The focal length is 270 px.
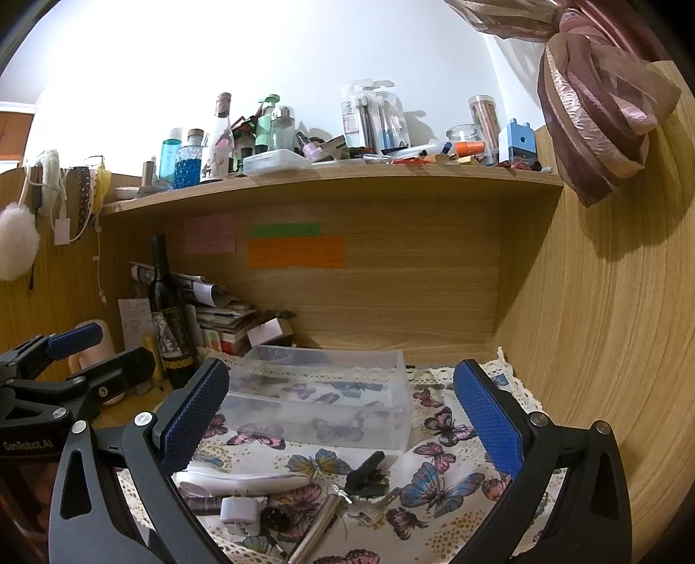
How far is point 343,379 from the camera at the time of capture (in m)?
0.475

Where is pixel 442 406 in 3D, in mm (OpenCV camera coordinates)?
(161, 188, 374)

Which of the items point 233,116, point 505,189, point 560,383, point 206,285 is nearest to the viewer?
point 560,383

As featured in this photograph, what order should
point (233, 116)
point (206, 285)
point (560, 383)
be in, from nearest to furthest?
point (560, 383)
point (206, 285)
point (233, 116)

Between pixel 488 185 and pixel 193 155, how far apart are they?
438 millimetres

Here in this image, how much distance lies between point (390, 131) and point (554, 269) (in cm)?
36.0

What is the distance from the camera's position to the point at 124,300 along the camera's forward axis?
0.417m

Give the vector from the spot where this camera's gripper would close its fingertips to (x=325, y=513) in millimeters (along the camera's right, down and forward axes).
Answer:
(-16, 187, 65)

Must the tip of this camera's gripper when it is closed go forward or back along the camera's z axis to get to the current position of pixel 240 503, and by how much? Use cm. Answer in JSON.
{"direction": "forward", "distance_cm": 4.6}

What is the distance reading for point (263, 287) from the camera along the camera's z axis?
0.558 meters

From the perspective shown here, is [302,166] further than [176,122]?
No

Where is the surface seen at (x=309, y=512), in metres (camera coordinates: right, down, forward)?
(-0.032, 0.232, 0.203)

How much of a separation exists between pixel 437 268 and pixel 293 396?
356 millimetres

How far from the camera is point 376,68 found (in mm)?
444

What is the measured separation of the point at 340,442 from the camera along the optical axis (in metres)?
0.302

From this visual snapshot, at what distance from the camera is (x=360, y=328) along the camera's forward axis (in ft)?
1.789

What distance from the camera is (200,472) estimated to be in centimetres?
20.5

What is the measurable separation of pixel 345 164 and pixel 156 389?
51.8 cm

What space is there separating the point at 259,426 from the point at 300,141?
0.447 meters

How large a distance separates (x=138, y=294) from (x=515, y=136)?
2.529 feet

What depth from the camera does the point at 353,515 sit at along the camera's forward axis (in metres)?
0.199

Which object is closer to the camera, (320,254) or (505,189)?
(505,189)

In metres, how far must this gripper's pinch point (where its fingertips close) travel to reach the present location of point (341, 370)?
0.365

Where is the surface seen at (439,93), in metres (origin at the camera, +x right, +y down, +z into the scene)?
(0.213, -0.420, 0.437)

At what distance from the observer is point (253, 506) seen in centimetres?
17.7

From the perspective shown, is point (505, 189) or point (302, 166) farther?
point (505, 189)

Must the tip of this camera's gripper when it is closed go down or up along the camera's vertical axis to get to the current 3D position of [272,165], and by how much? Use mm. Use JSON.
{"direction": "up", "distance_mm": 174}
